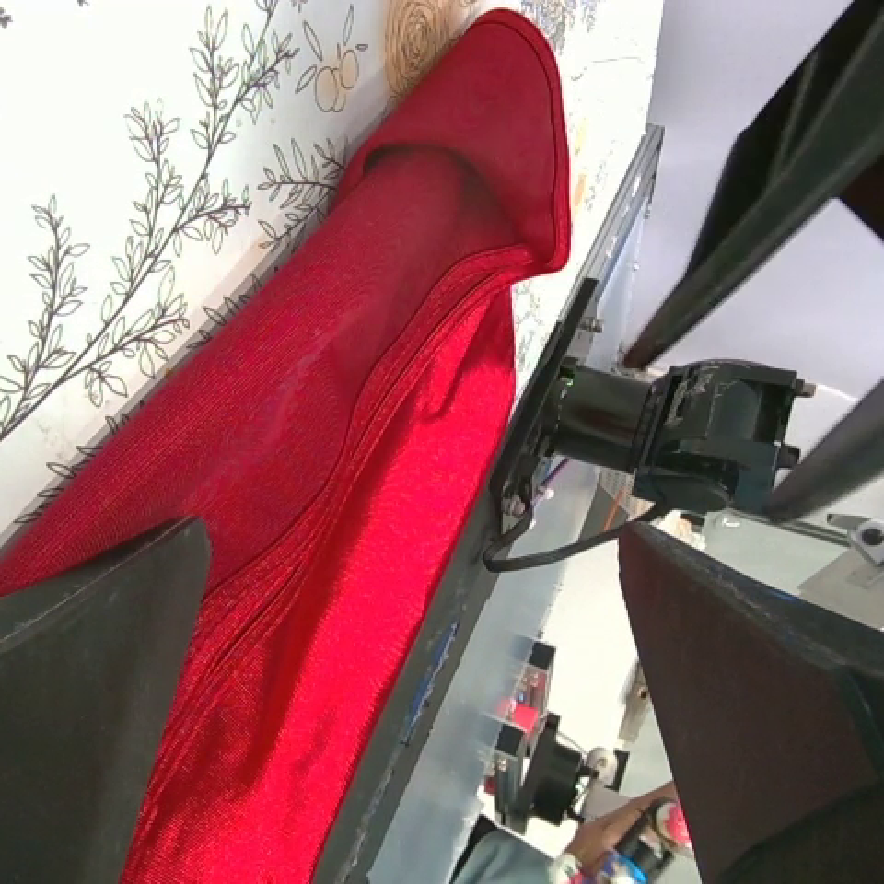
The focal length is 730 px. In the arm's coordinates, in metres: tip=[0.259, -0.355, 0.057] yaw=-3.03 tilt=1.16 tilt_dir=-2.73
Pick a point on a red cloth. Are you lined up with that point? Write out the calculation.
Red cloth: at (326, 433)
Where the gripper would land, going straight down: (251, 486)
Offset right in the picture ≈ 0.029 m
Offset up in the picture ≈ -0.002 m
Picture right, in the arm's axes = (cos(yaw), sin(yaw)) = (cos(-3.03), sin(-3.03)) = (-0.994, -0.111)
Picture up, in the arm's axes = (-sin(yaw), cos(yaw)) = (0.111, -0.994)
Move = offset right × picture right + offset up × picture up = 0.029 × (-0.994, -0.111) + (-0.002) × (0.111, -0.994) = (-0.029, -0.001) m
Goal = tip + move = (0.259, -0.355) + (-0.029, -0.001) = (0.230, -0.356) m
Distance to move = √((-0.029)² + (-0.001)²) = 0.029 m
Lined up (within 0.02 m)? 0.029 ≥ 0.02, so no
